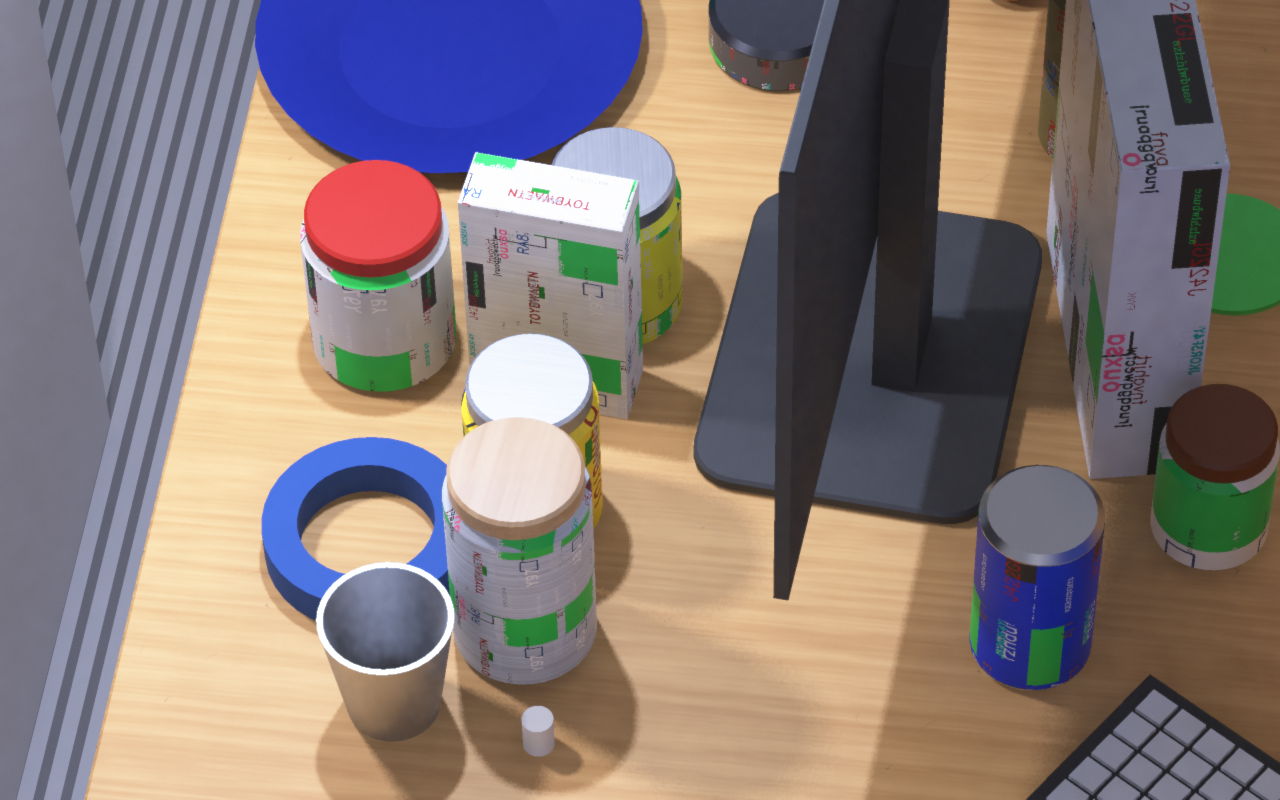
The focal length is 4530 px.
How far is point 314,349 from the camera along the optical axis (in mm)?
2585

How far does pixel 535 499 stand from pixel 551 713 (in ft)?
0.434

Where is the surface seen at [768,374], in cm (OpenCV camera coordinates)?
(7.3, -1.4, 256.9)

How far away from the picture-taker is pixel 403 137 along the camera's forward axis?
268.5 centimetres

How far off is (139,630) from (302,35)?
43.7 cm

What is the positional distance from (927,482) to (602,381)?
7.50 inches

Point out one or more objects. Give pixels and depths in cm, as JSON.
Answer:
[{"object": "jar", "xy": [1215, 477], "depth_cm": 242.3}, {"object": "cup", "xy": [388, 647], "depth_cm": 244.6}]

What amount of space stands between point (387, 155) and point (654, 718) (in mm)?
420

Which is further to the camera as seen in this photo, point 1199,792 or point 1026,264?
point 1026,264

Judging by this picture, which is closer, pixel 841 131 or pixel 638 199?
pixel 841 131

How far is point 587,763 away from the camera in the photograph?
2419 mm

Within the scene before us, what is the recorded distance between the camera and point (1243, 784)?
238.6cm

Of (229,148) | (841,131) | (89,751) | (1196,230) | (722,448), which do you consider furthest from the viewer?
(229,148)

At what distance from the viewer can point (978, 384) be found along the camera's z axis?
2562mm

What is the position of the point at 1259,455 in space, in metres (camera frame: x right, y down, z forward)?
(0.331, 0.030, 2.422)

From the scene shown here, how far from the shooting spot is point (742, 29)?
2700 millimetres

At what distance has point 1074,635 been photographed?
7.906ft

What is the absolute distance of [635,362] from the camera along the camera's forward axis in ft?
8.378
